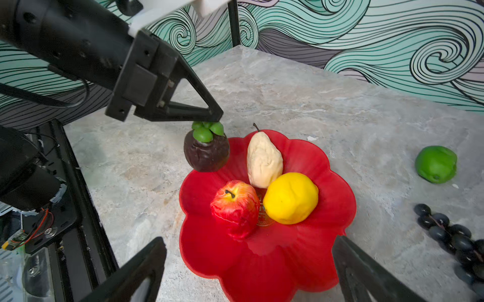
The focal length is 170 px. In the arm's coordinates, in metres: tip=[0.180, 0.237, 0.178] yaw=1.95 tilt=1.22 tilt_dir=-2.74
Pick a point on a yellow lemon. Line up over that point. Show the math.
Yellow lemon: at (290, 201)
Where the gripper would land: (254, 284)
Error right in the picture ≈ 0.053 m
Error up in the picture ≈ 0.082 m
Picture right, in the arm's axes = (cos(yaw), sin(yaw)) = (cos(1.95), sin(1.95)) = (-0.370, 0.929)
Picture up, in the arm's axes = (-sin(yaw), cos(yaw)) = (-0.929, -0.370)
Move = error right × picture right + error up × picture up = 0.053 × (-0.370, 0.929) + 0.082 × (-0.929, -0.370) = (-0.096, 0.019) m
Target = tip + move = (0.180, 0.237) + (-0.096, 0.019) = (0.084, 0.256) m
Distance to move = √((-0.096)² + 0.019²) = 0.098 m
Lined up before the move (within 0.02 m)? 0.098 ≥ 0.02, so no
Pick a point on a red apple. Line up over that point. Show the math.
Red apple: at (236, 202)
Where the gripper would land: (254, 284)
Error right in the picture ≈ -0.020 m
Error up in the picture ≈ 0.077 m
Picture right, in the arm's axes = (cos(yaw), sin(yaw)) = (cos(1.95), sin(1.95)) = (-0.370, 0.929)
Picture up, in the arm's axes = (-sin(yaw), cos(yaw)) = (-0.929, -0.370)
Move = error right × picture right + error up × picture up = -0.020 × (-0.370, 0.929) + 0.077 × (-0.929, -0.370) = (-0.064, -0.047) m
Target = tip + move = (0.180, 0.237) + (-0.064, -0.047) = (0.116, 0.190) m
Distance to move = √((-0.064)² + (-0.047)²) = 0.079 m
Lined up before the move (within 0.02 m)? 0.079 ≥ 0.02, so no
